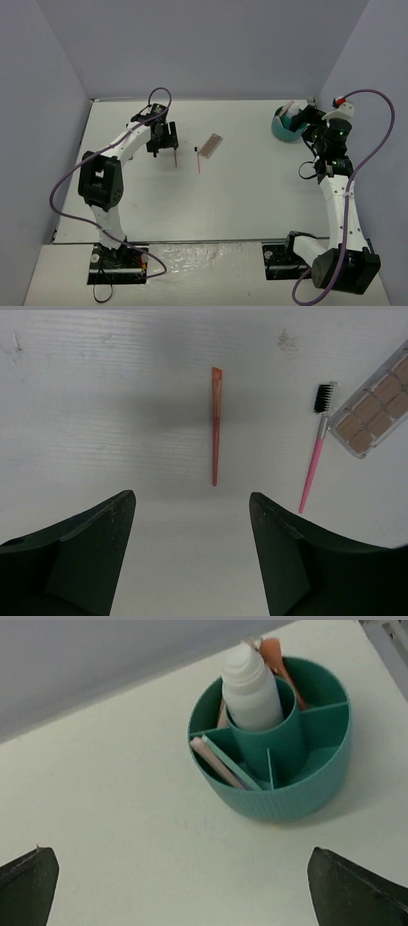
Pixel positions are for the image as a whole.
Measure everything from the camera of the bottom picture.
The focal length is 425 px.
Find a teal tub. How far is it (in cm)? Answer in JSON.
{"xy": [302, 783], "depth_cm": 34.6}
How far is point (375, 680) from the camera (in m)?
0.465
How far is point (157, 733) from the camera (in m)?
0.541
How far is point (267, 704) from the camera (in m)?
0.337
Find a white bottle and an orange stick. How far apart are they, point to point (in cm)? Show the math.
White bottle: at (250, 687), depth ~ 32.2 cm
Orange stick: at (275, 654), depth ~ 39.9 cm
Gap in the image plane ~ 6.3 cm
Depth gap = 39.9 - 32.2 = 7.7 cm
Distance = sqrt(gap in the image plane**2 + depth gap**2) = sqrt(6.3**2 + 7.7**2) = 9.9 cm
